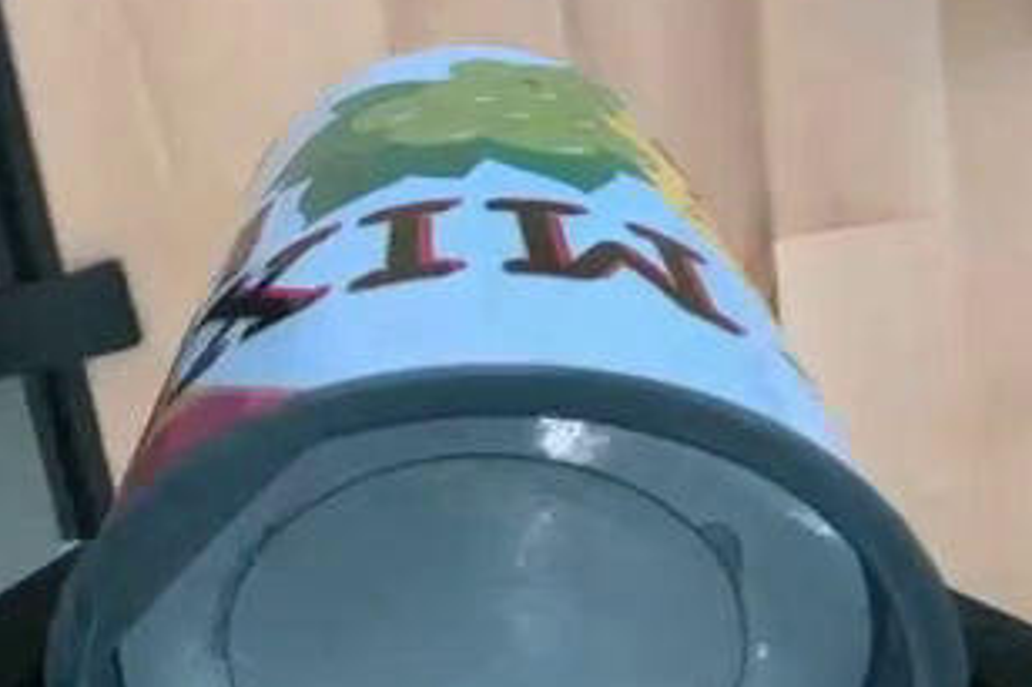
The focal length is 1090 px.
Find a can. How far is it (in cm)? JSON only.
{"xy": [507, 648], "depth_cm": 8.1}
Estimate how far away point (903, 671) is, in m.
0.077
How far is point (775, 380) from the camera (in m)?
0.075
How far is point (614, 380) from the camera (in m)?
0.066
